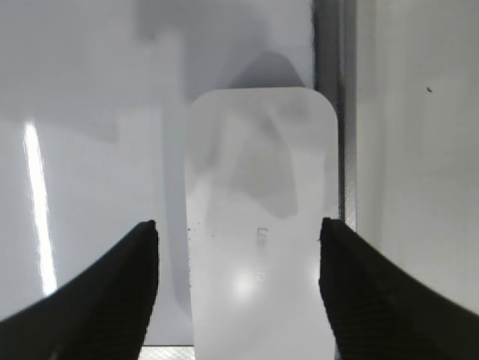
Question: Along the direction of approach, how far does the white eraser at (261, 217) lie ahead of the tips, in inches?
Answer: The forward distance from the fingertips along the approach axis to the white eraser at (261, 217) is 0.9in.

